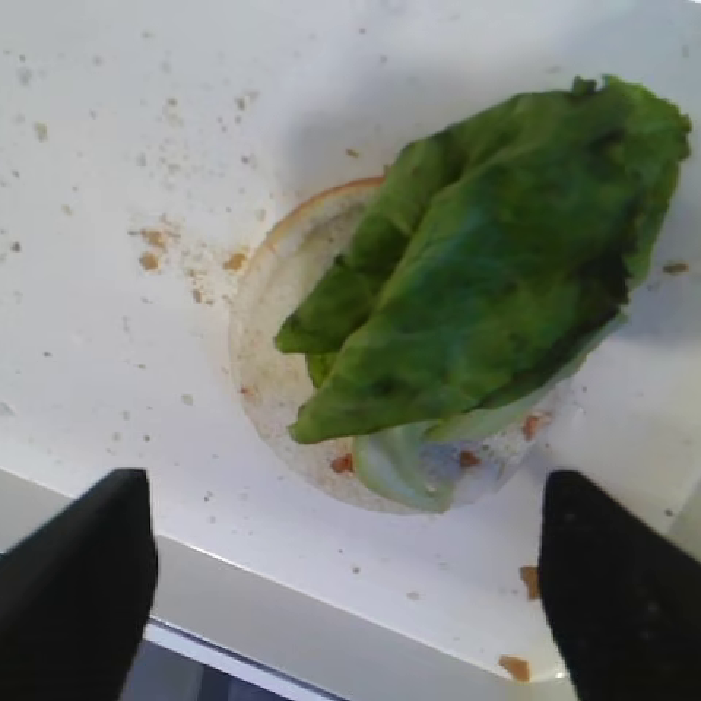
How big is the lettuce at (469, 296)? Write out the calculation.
True size ≈ 10.4 cm
Edges: (354, 463), (620, 79)
Size in the image = √((620 - 354)² + (463 - 79)²) = 467 px
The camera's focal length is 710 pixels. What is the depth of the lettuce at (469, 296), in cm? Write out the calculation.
Depth = focal length × true size / size in the image = 710 × 10.4 / 467 = 15.8 cm
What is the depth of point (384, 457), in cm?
18.0
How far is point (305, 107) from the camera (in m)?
0.18
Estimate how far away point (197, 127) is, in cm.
18.3
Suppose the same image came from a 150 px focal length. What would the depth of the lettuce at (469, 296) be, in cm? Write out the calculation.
Depth = focal length × true size / size in the image = 150 × 10.4 / 467 = 3.3 cm
